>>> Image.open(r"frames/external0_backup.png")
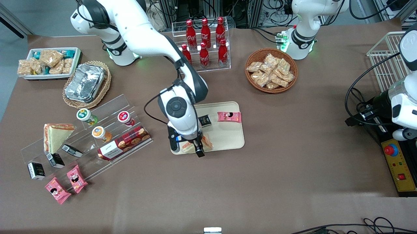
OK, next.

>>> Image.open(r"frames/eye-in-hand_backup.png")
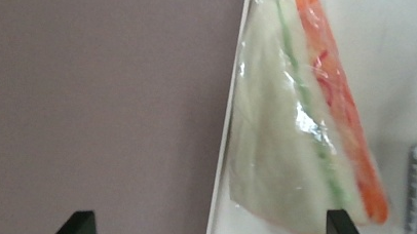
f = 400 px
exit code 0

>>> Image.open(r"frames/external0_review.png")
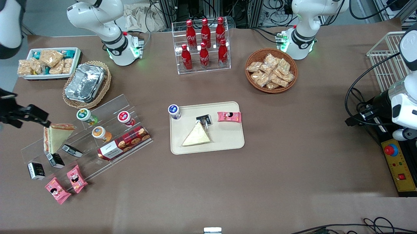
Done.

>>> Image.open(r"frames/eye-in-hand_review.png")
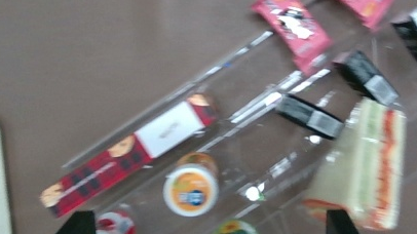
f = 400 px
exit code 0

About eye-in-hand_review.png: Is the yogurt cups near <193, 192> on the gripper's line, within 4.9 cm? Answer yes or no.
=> no
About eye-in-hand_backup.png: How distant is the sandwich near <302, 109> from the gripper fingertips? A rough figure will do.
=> approx. 10 cm
